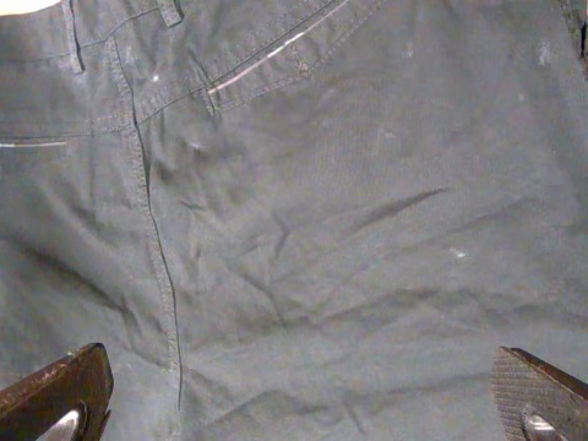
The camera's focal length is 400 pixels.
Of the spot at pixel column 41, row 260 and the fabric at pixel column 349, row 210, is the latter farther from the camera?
No
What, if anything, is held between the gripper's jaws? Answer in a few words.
Nothing is gripped.
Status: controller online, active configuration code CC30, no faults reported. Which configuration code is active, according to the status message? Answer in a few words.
CC30
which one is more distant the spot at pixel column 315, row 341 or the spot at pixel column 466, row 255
The spot at pixel column 315, row 341.
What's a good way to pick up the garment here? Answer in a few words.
Pinch a fold and lift gently.
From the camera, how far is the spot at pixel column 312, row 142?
0.247 m.
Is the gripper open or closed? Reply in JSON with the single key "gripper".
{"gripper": "open"}
